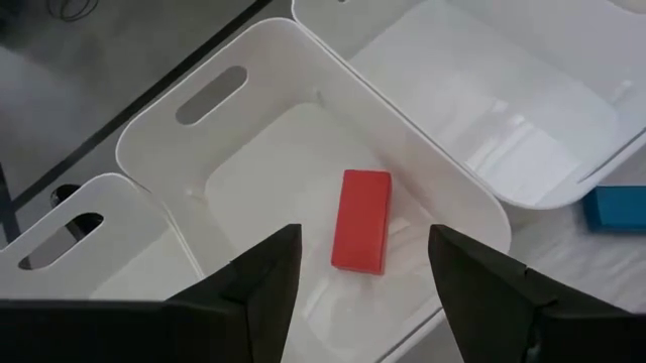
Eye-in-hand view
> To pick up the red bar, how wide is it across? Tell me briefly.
Roughly 31mm.
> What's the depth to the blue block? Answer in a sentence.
I'd estimate 183mm.
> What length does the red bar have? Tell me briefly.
Roughly 63mm at its longest.
